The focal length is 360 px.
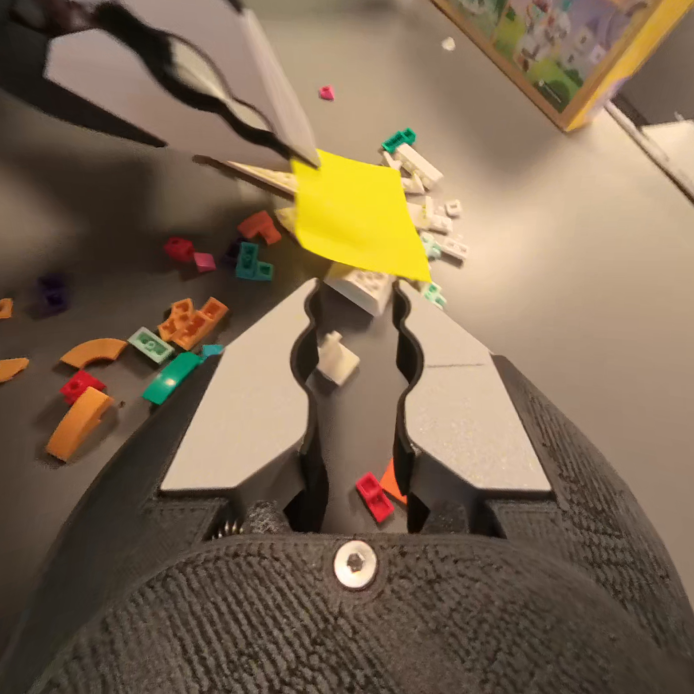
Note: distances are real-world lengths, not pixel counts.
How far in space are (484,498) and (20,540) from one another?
146 mm

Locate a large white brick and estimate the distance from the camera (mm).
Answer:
(361, 289), 164 mm

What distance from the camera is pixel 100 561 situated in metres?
0.059

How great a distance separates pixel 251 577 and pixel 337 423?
10.4cm

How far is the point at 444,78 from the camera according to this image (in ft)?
0.877

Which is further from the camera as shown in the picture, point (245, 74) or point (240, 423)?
point (245, 74)

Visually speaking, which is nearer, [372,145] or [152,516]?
[152,516]

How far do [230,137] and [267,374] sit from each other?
113mm

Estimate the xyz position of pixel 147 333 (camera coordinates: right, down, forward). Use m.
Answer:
(-0.081, -0.007, 0.150)

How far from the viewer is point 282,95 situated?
0.138 metres

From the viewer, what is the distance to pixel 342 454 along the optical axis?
0.153 meters

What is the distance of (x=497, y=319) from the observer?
0.630 feet

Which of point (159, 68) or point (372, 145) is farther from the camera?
point (372, 145)

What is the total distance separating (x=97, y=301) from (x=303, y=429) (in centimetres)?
13.1

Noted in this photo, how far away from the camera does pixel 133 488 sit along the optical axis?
68 millimetres

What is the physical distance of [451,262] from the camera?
201 mm

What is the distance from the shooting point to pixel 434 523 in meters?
0.060

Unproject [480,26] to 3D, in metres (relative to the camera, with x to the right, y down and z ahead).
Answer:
(0.117, -0.279, 0.282)
